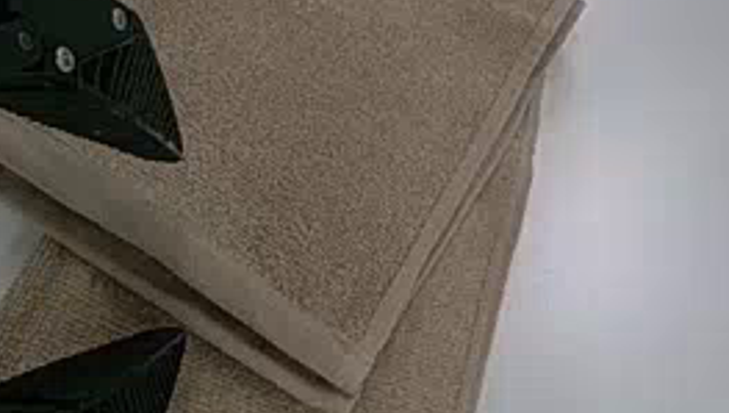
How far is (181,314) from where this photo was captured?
203 mm

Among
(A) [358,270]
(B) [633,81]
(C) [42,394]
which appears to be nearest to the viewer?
(C) [42,394]

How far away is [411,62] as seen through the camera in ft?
0.92

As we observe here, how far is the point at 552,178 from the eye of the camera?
306 millimetres

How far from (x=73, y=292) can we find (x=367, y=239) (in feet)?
0.34

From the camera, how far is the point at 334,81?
0.858 ft

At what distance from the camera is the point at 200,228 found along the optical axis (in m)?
0.21

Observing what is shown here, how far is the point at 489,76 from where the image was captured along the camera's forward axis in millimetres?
288

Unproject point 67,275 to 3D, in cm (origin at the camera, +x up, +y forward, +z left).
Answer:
(-2.3, 19.8, 9.6)

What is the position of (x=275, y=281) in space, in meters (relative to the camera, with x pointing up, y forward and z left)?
(-0.027, 0.215, 0.031)

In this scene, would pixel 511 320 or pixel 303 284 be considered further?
pixel 511 320

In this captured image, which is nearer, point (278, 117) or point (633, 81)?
point (278, 117)

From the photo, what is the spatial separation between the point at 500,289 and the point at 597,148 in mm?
120

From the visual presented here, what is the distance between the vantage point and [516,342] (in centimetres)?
25.8

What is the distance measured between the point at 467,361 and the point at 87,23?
17.5 cm

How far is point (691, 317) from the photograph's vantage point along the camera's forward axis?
0.30 metres

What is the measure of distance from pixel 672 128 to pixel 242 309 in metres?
0.29

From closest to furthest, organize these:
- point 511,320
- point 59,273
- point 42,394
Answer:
point 42,394 → point 59,273 → point 511,320

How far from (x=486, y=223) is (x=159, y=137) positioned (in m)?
0.15

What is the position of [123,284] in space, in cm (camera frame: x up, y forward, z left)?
(-2.6, 20.3, 8.0)

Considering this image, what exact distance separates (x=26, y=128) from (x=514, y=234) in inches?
7.61

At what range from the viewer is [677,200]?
33.3 centimetres
